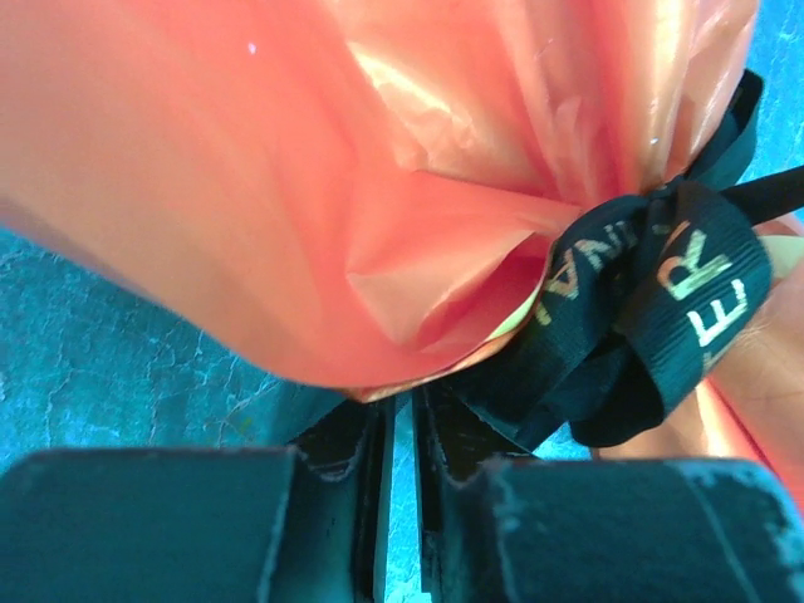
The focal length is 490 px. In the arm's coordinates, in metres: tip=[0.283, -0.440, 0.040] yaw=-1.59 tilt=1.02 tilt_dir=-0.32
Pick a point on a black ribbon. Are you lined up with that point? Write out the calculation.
Black ribbon: at (660, 275)
Going straight down, the gripper lands at: (403, 365)
Error right in the image ≈ 0.006 m
Error up in the image ≈ 0.018 m
Image right, in the arm's axes = (cos(yaw), sin(yaw)) = (cos(-1.59), sin(-1.59)) = (-0.019, -1.000)
Image up, in the arm's axes = (-sin(yaw), cos(yaw)) = (1.000, -0.019)
Move = error right × image right + error up × image up = 0.006 × (-0.019, -1.000) + 0.018 × (1.000, -0.019) = (0.018, -0.006) m
Goal = tip + move = (0.283, -0.440) + (0.018, -0.006) = (0.301, -0.446) m
Length of the move = √(0.018² + (-0.006)²) = 0.019 m
Lined up (within 0.02 m)? 0.019 < 0.02, so yes
